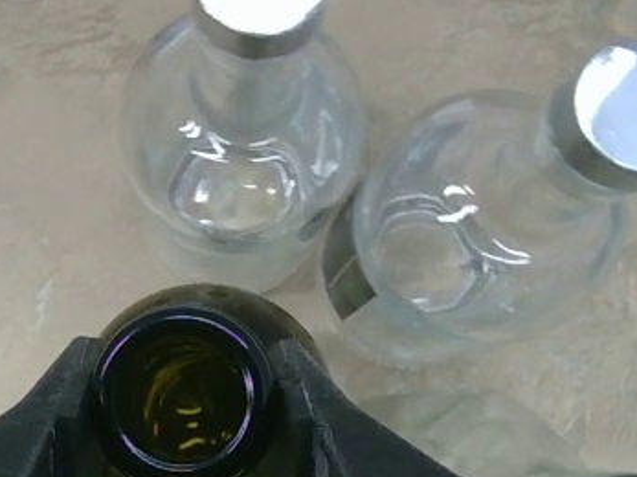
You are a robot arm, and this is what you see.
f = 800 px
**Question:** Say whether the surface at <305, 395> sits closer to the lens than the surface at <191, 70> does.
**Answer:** Yes.

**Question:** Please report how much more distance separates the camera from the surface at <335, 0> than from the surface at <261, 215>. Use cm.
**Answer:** 16.8

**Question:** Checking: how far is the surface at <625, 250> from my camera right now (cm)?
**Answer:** 44.6

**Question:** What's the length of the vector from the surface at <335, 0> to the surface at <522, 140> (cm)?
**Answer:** 24.8

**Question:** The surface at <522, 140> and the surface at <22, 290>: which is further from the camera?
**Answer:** surface at <22, 290>

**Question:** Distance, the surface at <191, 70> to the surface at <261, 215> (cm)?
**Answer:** 6.5

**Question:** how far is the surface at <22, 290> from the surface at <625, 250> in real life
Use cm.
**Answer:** 31.5

